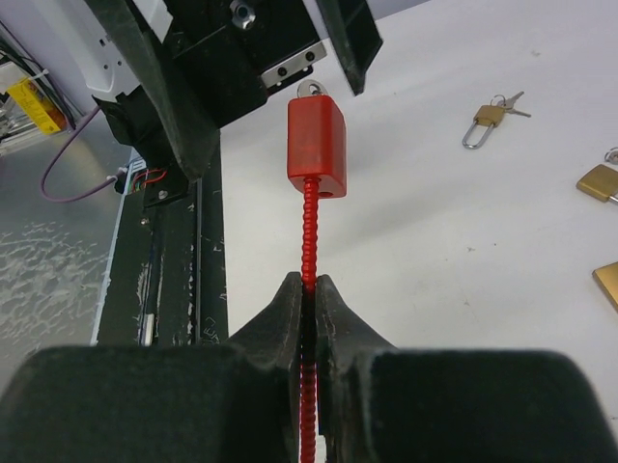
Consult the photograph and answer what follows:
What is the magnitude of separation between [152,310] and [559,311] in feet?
1.385

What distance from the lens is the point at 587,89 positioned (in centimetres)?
47.5

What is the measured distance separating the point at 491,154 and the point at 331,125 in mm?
381

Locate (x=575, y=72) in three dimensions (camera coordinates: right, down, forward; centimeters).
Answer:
(35.2, -21.8, 49.9)

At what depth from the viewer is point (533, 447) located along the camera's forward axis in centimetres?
2.9

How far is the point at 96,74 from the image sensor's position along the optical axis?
46.8cm

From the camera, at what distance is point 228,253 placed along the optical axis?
471 millimetres

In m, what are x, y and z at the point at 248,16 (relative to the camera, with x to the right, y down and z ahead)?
(-0.038, -0.131, 0.223)

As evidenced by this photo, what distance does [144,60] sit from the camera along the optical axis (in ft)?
0.645

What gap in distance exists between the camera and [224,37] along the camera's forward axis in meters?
0.220

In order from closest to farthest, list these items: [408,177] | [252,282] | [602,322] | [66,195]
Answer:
[602,322] < [252,282] < [408,177] < [66,195]

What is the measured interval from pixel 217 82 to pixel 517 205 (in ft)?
1.076

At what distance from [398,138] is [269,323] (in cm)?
46.6

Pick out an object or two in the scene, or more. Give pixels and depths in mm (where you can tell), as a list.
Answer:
- small padlock (486, 117): 479 mm
- red cable (307, 227)
- lock (316, 145): 135 mm

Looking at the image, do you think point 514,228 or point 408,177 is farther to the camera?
point 408,177

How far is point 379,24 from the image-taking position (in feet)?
2.395

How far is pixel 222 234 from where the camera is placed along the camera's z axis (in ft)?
1.653

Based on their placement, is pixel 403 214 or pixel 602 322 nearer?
pixel 602 322
